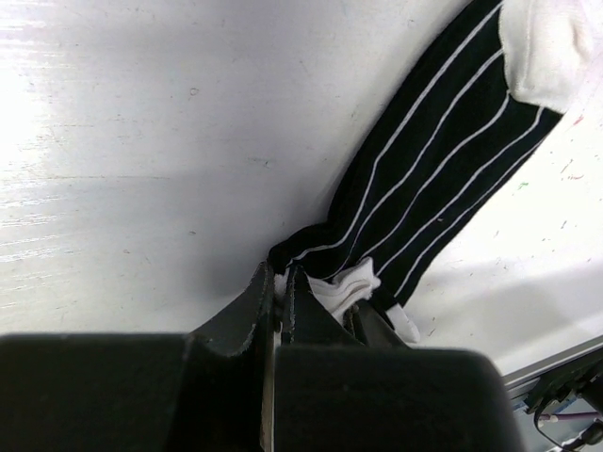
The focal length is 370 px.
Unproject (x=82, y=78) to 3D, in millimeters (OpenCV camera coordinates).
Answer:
(-56, -38, 93)

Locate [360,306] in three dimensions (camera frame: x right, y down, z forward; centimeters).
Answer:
(2.5, 3.3, 15.4)

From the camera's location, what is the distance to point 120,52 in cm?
9.3

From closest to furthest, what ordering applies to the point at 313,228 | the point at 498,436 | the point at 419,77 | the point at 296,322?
the point at 498,436 < the point at 296,322 < the point at 419,77 < the point at 313,228

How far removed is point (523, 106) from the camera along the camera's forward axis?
0.15 m

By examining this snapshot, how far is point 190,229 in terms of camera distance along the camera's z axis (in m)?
0.13

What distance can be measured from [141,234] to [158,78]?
0.05 meters

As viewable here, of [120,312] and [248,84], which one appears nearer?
[248,84]

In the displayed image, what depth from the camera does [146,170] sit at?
0.368 ft

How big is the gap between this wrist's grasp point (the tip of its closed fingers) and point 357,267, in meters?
0.03

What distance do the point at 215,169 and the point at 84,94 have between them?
1.63 inches

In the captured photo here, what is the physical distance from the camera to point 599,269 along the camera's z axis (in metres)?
0.30

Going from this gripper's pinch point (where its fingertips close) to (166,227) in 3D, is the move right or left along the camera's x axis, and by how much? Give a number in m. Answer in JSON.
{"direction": "left", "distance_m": 0.040}

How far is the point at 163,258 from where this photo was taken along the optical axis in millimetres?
132

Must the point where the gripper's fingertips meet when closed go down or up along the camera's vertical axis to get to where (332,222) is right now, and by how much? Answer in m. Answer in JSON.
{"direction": "up", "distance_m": 0.020}

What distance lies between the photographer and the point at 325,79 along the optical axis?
11.8cm

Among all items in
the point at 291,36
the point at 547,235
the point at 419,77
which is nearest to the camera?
the point at 291,36

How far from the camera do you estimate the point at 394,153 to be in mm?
141

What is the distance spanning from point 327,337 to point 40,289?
0.10m

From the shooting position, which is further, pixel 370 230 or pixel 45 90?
pixel 370 230

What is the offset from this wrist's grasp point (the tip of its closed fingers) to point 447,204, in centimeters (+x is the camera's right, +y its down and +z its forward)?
(7.3, -2.8, 1.8)

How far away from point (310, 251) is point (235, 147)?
0.174 ft

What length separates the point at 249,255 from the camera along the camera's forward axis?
146 mm

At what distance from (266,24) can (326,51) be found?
21 millimetres

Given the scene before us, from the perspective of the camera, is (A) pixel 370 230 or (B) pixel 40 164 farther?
(A) pixel 370 230

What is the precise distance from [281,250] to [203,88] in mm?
68

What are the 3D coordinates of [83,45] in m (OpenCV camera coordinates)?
(-0.053, -0.045, 0.089)
